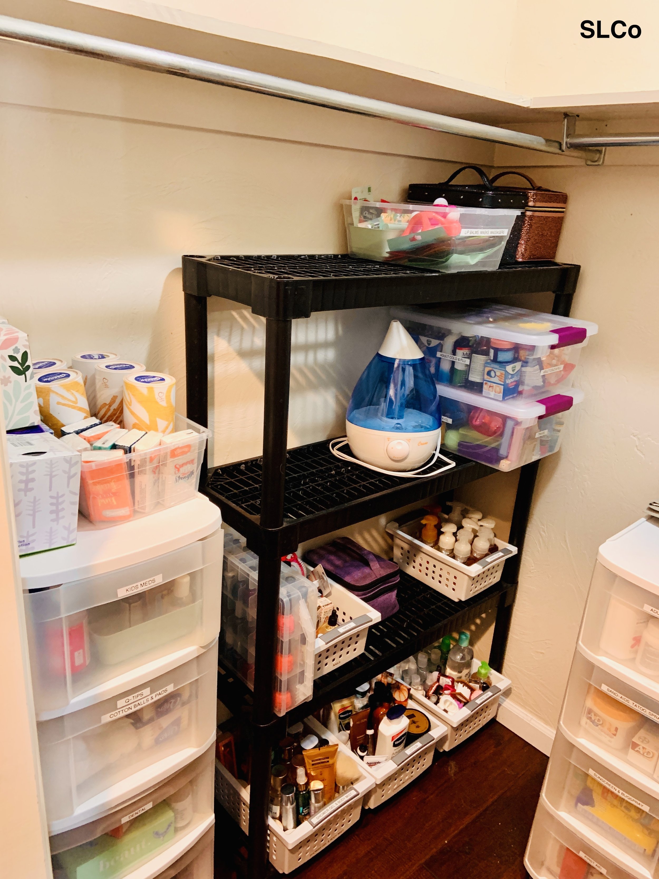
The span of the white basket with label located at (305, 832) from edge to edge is 0.8 ft.
